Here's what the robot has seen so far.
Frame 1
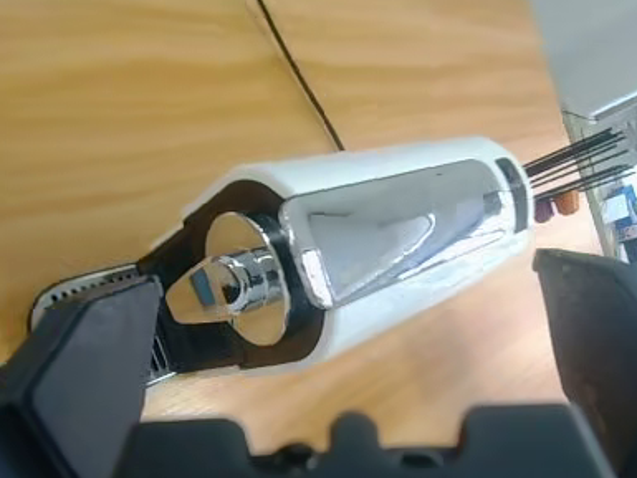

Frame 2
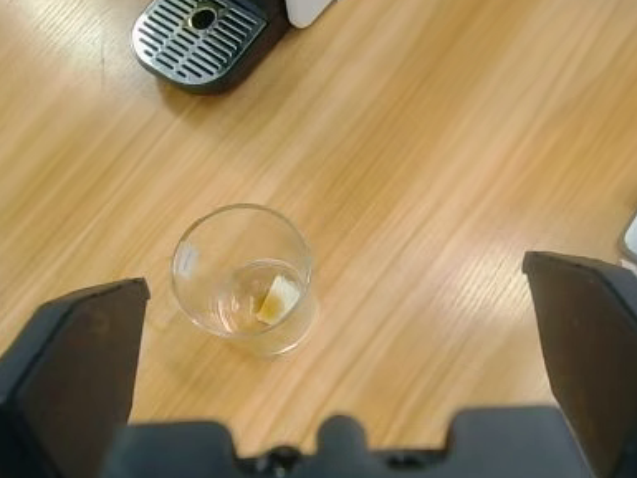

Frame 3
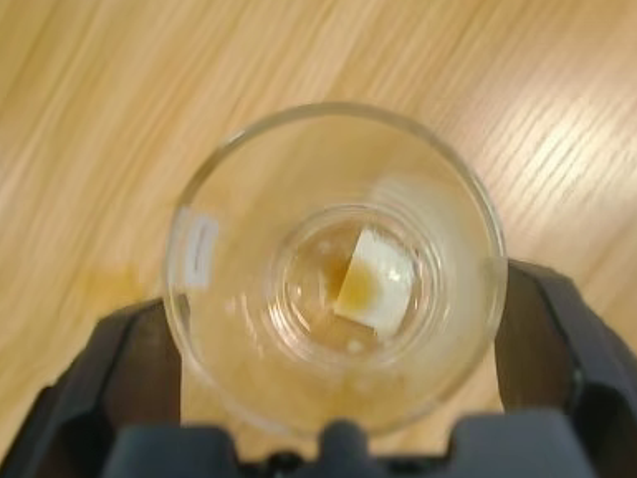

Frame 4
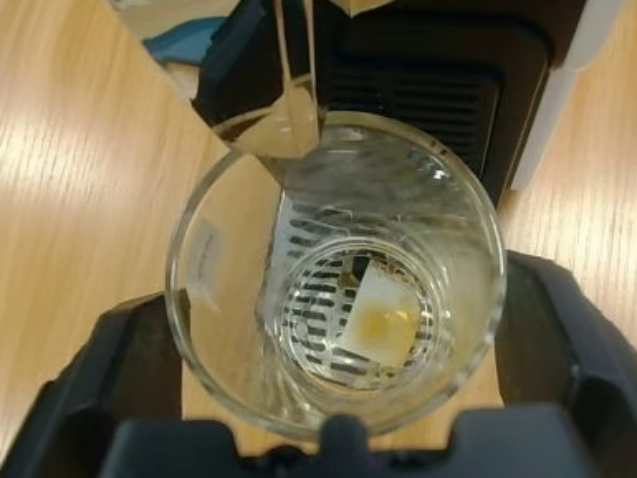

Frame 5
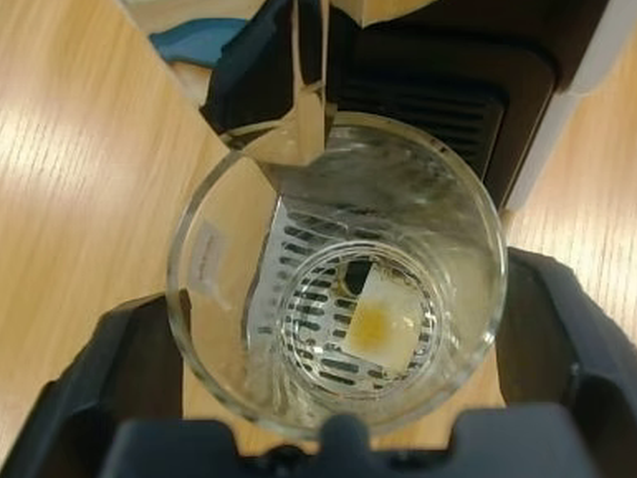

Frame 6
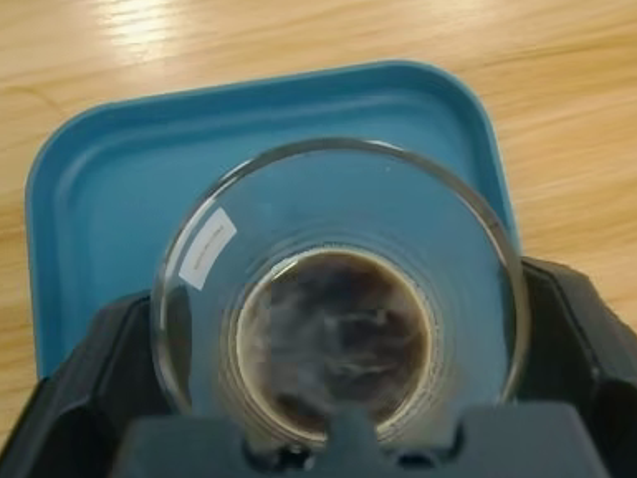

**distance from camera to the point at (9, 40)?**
Approximately 8.8 in

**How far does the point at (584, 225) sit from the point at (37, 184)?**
Approximately 8.2 in

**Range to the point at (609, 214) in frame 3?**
Approximately 7.0 in

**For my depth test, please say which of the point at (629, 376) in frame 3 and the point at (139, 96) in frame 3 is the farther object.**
The point at (139, 96) in frame 3

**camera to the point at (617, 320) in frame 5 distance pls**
Approximately 7.4 in

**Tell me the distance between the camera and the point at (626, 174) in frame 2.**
Approximately 13.6 in

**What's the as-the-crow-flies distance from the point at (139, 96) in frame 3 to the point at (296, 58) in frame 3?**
Approximately 2.5 in

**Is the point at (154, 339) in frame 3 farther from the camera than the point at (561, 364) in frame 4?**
Yes

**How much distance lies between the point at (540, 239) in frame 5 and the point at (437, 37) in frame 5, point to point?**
Approximately 5.3 in

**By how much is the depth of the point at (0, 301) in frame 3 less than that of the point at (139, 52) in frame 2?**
6.8 in

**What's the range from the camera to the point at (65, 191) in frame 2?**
Approximately 14.6 in

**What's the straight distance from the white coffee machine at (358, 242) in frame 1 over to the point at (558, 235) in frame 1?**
Approximately 29.0 in

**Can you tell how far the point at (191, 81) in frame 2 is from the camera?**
Approximately 14.4 in

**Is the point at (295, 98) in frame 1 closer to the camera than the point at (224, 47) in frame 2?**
No

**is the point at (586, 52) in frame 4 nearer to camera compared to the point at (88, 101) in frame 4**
Yes

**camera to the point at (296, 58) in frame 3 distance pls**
Approximately 7.8 in

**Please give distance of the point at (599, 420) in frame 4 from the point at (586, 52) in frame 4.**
Approximately 2.7 in

